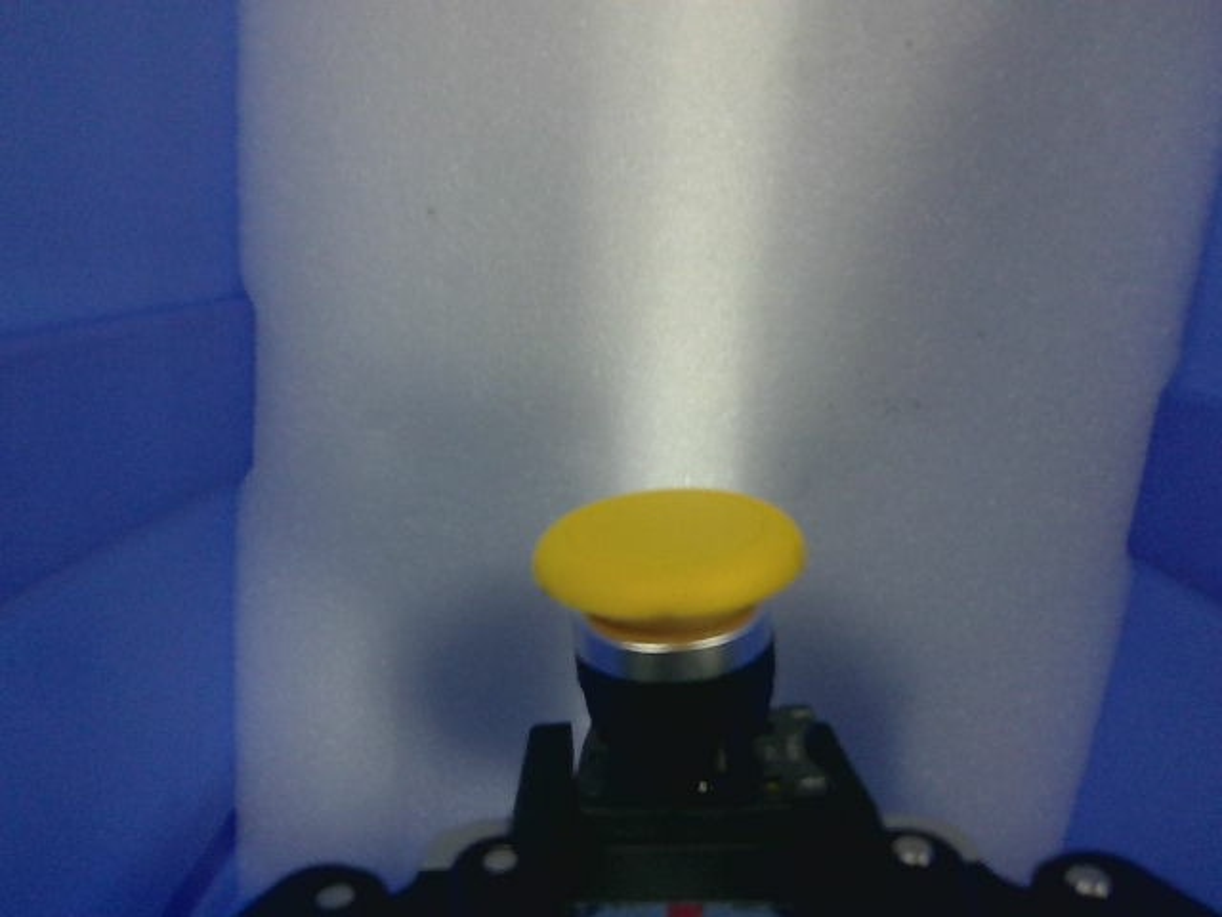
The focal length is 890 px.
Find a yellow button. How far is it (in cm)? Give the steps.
Pixel: (655, 562)
Edge pixels: (535, 561), (802, 561)
Size in the image = 802 - 535 = 267 px
Real size ≈ 4.3 cm
Depth = focal length × real size / size in the image = 890 × 4.3 / 267 = 14.3 cm
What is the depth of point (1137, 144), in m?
0.158
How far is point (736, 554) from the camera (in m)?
0.137
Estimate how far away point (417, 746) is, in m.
0.184
